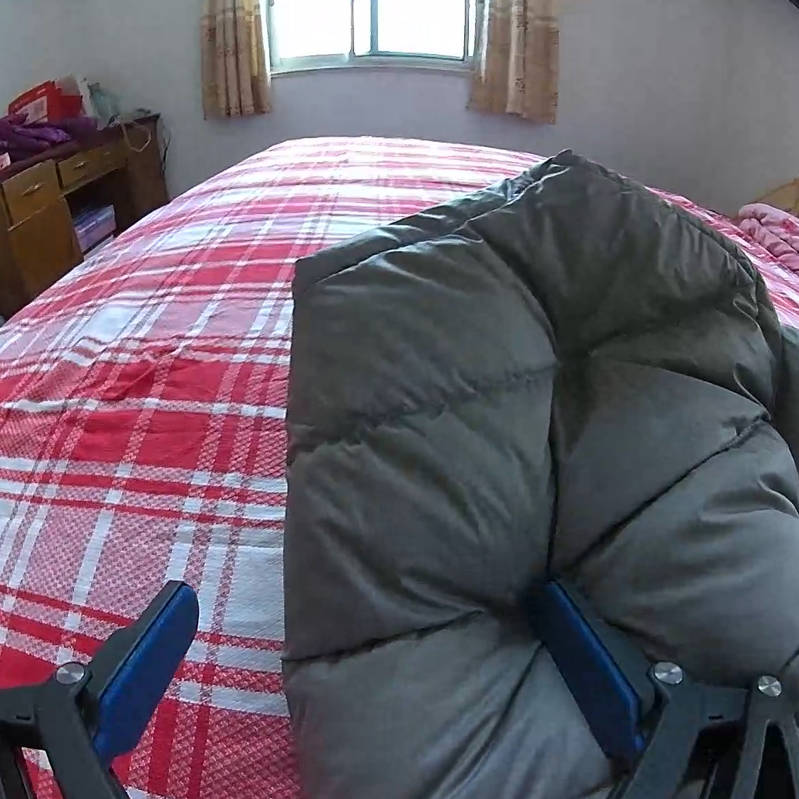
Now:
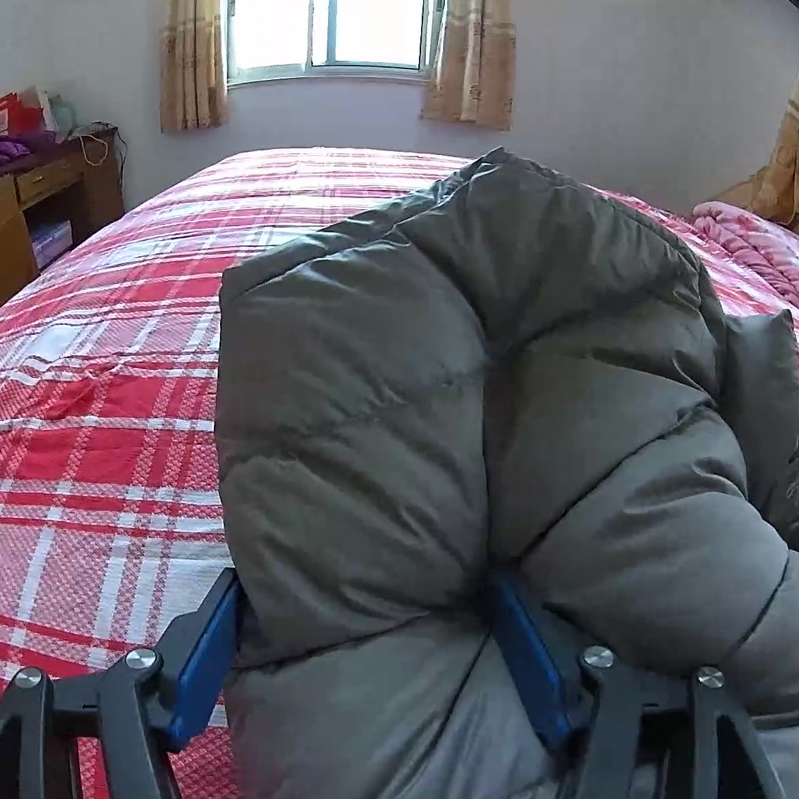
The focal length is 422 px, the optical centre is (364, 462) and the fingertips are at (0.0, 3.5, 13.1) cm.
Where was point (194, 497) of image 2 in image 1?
[263, 484]
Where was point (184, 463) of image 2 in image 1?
[251, 449]
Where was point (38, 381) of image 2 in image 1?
[94, 362]
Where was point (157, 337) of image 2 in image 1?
[219, 321]
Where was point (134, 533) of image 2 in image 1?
[200, 519]
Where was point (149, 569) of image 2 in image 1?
[216, 555]
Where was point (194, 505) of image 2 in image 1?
[263, 492]
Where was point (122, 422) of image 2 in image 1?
[185, 405]
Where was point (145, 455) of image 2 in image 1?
[210, 440]
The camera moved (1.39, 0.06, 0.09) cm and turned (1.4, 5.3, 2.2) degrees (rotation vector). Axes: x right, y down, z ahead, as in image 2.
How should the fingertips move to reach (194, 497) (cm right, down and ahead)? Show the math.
Same point in image 1: (263, 484)
Lens distortion: too large to triangulate
Depth ≈ 16.3 cm
Right of the camera ≈ -7.0 cm
Down from the camera ≈ 1.4 cm
Offset = (right, down, depth) - fingertips = (-7.0, 1.4, 16.3) - (0.0, 3.5, 13.1) = (-7.0, -2.1, 3.2) cm
Would closing now pinch that exact spot? no
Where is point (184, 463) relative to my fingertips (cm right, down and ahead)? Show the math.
Same point in image 1: (251, 449)
Lens distortion: too large to triangulate
Depth ≈ 17.3 cm
Right of the camera ≈ -7.9 cm
Down from the camera ≈ 0.0 cm
Offset = (right, down, depth) - fingertips = (-7.9, 0.0, 17.3) - (0.0, 3.5, 13.1) = (-7.9, -3.5, 4.2) cm
Would closing now pinch that exact spot? no
